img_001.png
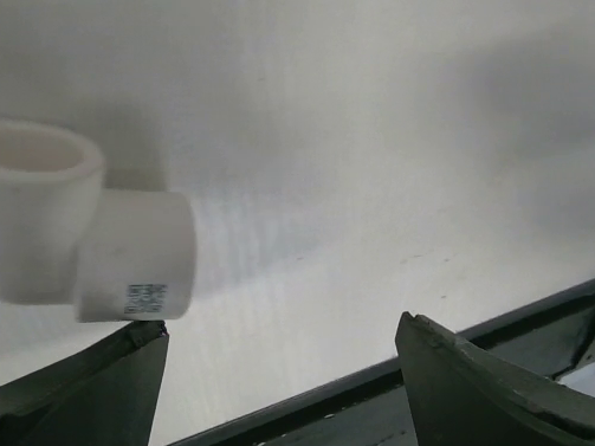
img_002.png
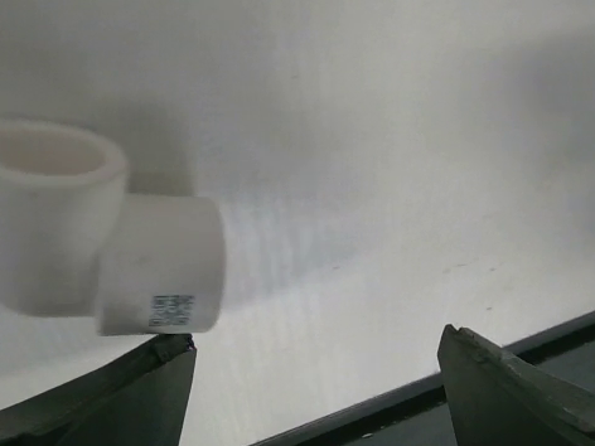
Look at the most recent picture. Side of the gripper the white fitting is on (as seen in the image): left
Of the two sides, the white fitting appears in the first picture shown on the left.
